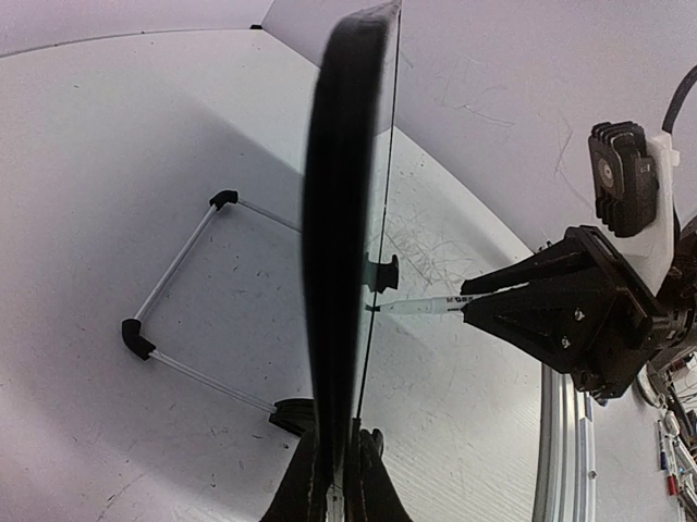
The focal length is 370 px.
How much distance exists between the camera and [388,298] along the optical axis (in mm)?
337

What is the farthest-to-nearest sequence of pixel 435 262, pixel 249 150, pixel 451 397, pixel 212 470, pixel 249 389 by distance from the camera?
pixel 435 262 > pixel 249 150 > pixel 451 397 > pixel 249 389 > pixel 212 470

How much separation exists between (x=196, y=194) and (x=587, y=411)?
52.4 centimetres

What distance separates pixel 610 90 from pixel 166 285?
2.323 feet

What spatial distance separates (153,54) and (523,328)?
1.676 feet

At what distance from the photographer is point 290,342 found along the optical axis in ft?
0.835

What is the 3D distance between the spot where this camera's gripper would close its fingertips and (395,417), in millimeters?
181

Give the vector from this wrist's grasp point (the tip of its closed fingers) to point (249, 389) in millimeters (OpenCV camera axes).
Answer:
(-56, 32, 122)

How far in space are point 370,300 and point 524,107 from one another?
0.491m

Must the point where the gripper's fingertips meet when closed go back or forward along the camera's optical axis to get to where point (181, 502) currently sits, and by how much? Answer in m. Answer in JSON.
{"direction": "forward", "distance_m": 0.056}

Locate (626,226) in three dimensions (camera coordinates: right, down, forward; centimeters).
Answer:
(14.2, -1.4, 14.5)

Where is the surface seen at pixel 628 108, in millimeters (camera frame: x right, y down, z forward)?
(508, -256, 477)

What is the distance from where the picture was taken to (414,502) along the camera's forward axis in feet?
0.703

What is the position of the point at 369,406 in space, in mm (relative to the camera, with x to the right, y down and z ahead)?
(22, 109, 251)

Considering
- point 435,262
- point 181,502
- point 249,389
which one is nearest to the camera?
point 181,502

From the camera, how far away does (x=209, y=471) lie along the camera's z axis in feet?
0.556

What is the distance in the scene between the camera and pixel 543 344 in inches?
7.48

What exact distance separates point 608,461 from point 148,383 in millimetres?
542

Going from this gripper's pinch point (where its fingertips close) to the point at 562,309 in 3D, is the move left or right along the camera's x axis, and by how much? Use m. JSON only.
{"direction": "right", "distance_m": 0.126}

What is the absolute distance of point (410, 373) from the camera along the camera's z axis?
0.292m

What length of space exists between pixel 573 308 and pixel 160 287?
0.248 metres

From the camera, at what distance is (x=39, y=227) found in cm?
19.4

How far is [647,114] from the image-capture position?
1.524 feet

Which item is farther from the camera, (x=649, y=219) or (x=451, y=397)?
(x=451, y=397)

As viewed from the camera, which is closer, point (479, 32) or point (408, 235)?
point (408, 235)

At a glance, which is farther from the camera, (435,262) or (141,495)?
(435,262)

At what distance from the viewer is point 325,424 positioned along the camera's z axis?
2.38 inches
